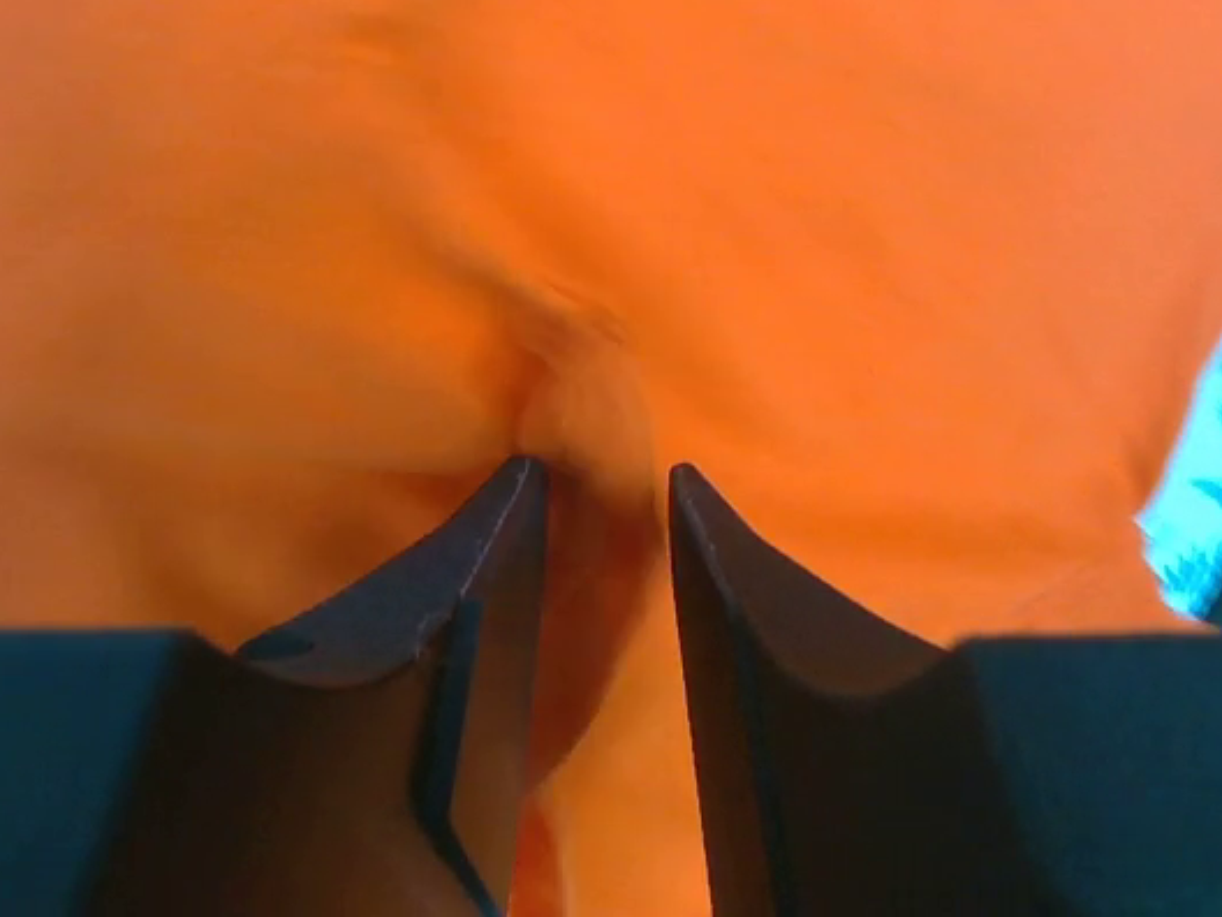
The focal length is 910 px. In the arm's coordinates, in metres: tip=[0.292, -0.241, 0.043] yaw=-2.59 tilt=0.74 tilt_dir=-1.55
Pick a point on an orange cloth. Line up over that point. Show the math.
Orange cloth: at (845, 158)
Where the gripper would land: (564, 448)
Gap right in the picture: about 0.064 m
Gap up in the picture: about 0.050 m
Picture right, in the arm's axes = (cos(yaw), sin(yaw)) = (cos(-2.59), sin(-2.59)) = (-0.852, -0.524)
Picture up, in the arm's axes = (-sin(yaw), cos(yaw)) = (0.524, -0.852)
Move = gap right * picture right + gap up * picture up = 0.064 * (-0.852, -0.524) + 0.050 * (0.524, -0.852) = (-0.028, -0.076) m
New position = tip + move = (0.292, -0.241) + (-0.028, -0.076) = (0.264, -0.317) m
Length of the move = sqrt((-0.028)^2 + (-0.076)^2) = 0.081 m
Lined up to begin with (within 0.02 m)? 0.081 >= 0.02, so no
